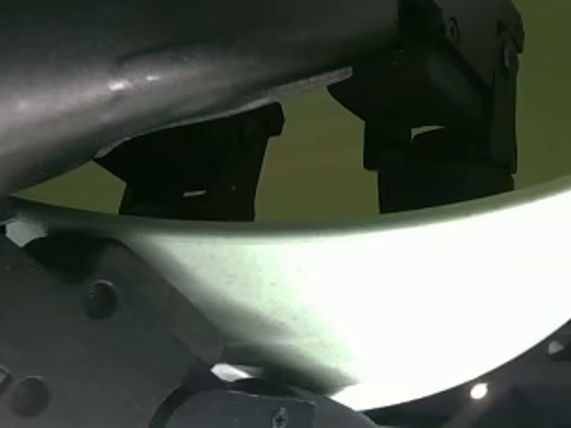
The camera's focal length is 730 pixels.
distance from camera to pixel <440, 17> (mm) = 107
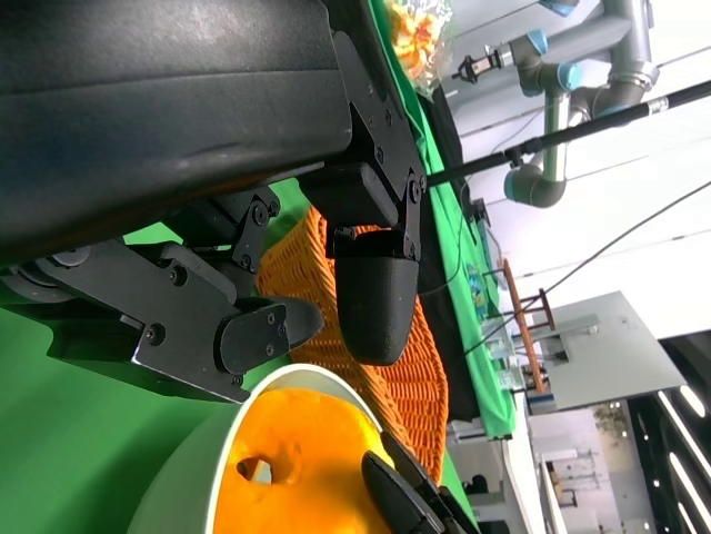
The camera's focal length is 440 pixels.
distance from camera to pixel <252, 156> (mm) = 78
